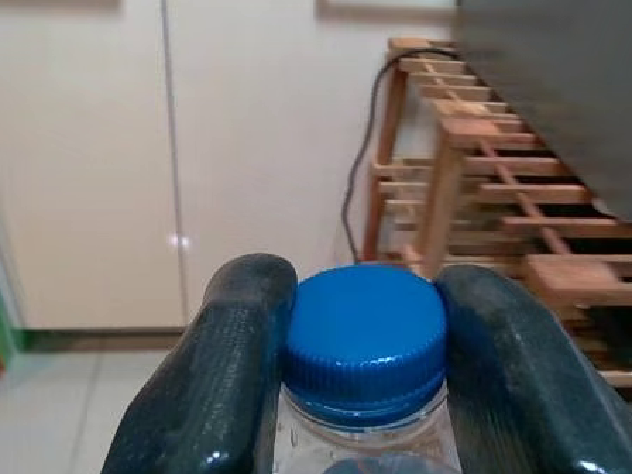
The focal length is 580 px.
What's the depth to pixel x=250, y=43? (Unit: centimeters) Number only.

71.3

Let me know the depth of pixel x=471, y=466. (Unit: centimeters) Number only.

8.2

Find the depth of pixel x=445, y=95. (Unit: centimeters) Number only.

60.5

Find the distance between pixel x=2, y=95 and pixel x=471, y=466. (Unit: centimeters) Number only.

80.9

